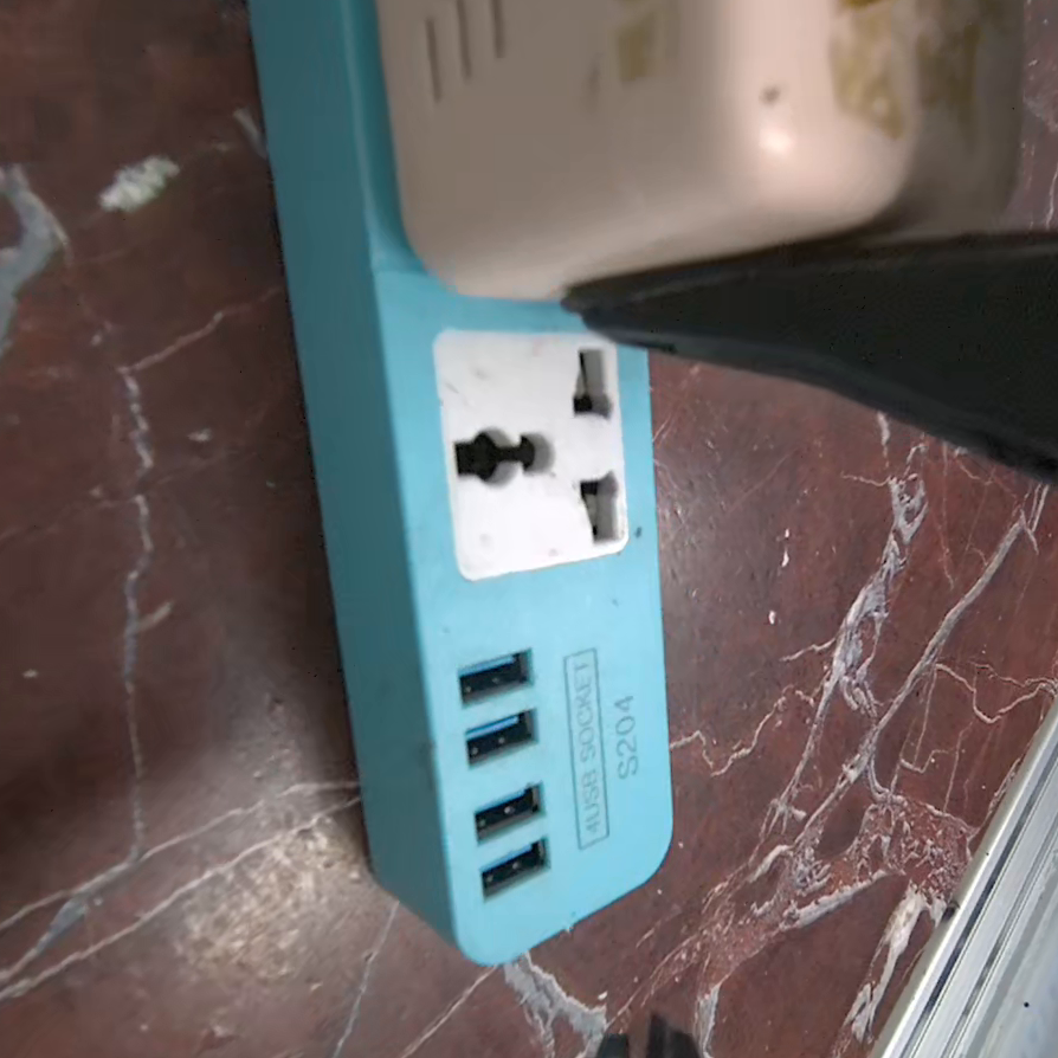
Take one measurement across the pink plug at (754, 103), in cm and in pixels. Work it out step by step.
Real size ≈ 7.2 cm
Edges: (387, 103), (1019, 103)
Apparent size = 1019 - 387 = 632 px
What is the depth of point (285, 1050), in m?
0.143
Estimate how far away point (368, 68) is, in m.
0.101
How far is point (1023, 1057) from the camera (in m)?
0.359
